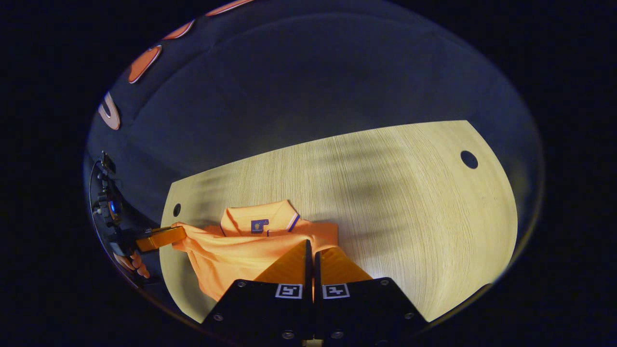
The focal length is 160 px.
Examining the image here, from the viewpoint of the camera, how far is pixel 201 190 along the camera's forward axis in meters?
0.37

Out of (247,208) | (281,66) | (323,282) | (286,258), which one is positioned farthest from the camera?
(247,208)

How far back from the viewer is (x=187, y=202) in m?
0.36

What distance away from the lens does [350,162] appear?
292mm

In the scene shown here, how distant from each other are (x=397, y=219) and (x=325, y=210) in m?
0.12

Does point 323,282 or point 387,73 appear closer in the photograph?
point 323,282

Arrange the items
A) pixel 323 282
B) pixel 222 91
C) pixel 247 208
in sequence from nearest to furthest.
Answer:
pixel 323 282 → pixel 222 91 → pixel 247 208

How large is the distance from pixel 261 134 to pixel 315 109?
0.13 m

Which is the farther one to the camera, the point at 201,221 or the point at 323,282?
the point at 201,221

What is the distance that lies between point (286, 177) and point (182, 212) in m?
0.37

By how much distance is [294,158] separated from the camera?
33.7 centimetres

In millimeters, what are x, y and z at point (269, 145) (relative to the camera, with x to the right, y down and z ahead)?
(-95, -85, 350)

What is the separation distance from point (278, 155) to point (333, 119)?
157 mm

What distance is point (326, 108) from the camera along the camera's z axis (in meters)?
0.26

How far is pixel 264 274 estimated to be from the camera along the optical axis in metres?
0.08

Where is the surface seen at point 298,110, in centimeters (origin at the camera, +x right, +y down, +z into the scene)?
(-2.0, -13.8, 25.4)

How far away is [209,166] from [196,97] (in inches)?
10.72

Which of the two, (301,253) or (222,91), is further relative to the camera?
(222,91)

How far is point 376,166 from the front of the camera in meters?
0.27

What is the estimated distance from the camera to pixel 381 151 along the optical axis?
0.29 m

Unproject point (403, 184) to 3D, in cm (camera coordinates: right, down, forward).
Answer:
(16.2, 1.4, 23.4)

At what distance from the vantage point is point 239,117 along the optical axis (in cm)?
25.3

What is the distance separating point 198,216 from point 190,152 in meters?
0.20
